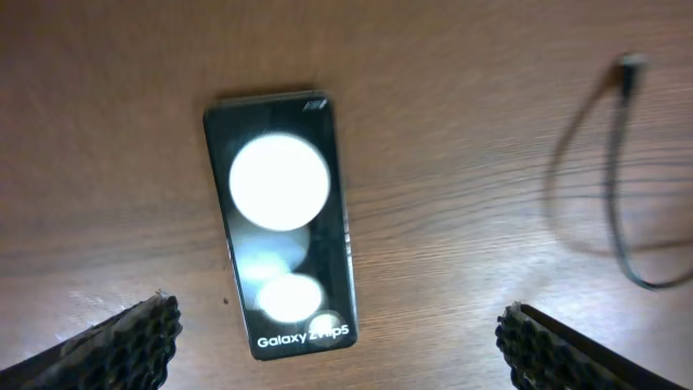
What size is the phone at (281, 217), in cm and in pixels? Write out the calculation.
Real size ≈ 16.8 cm
Opposite edges: (265, 96), (300, 353)
Size in the image = sqrt((300 - 265)^2 + (353 - 96)^2) = 259 px
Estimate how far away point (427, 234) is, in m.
0.235
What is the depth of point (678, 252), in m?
0.264
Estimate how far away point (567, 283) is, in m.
0.258
